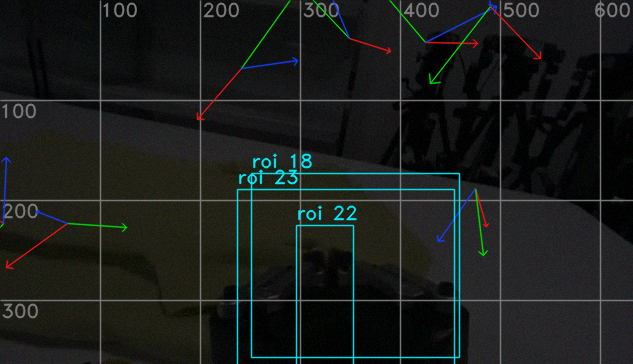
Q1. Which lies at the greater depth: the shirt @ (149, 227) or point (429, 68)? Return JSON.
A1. {"answer": "point (429, 68)"}

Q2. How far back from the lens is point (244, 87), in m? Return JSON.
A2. {"answer_m": 1.39}

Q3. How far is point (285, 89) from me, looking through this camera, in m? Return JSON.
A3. {"answer_m": 1.37}

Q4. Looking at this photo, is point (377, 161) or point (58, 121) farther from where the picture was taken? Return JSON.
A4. {"answer": "point (377, 161)"}

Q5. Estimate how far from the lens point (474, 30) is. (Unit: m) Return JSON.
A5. {"answer_m": 1.34}

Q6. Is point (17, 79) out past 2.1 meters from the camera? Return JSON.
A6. {"answer": false}

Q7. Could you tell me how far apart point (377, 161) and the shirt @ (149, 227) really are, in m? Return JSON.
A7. {"answer_m": 1.31}

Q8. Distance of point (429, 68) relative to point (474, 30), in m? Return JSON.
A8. {"answer_m": 0.52}

